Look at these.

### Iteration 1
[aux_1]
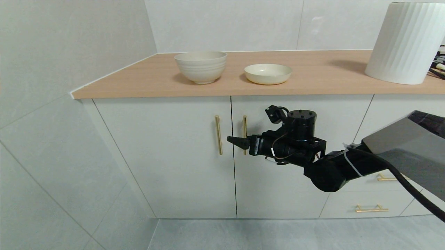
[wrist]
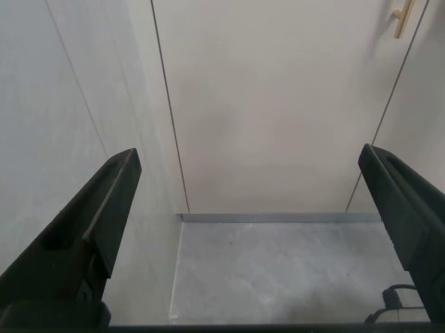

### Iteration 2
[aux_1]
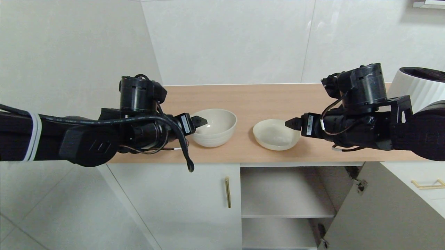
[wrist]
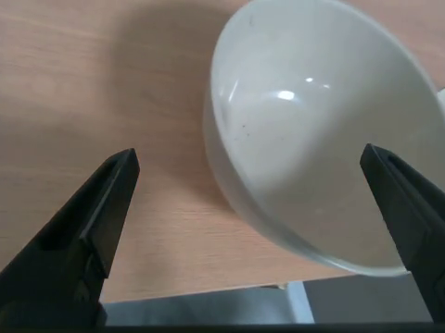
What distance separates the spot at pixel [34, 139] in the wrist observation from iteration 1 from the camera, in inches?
That's 8.7 inches.
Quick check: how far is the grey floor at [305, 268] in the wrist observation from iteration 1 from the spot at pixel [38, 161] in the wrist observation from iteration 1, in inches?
It comes to 26.3 inches.
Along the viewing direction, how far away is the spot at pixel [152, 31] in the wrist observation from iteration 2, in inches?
6.4 inches, roughly.
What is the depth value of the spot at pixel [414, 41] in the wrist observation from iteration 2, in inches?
11.1 inches from the camera.
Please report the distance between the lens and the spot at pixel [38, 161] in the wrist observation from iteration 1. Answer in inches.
Maybe 8.9 inches.
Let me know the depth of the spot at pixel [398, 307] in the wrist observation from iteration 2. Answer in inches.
Around 22.7 inches.
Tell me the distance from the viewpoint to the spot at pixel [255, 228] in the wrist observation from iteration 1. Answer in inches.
It's about 32.6 inches away.
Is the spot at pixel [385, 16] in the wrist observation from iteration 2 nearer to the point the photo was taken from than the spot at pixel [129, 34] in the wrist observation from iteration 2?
No.
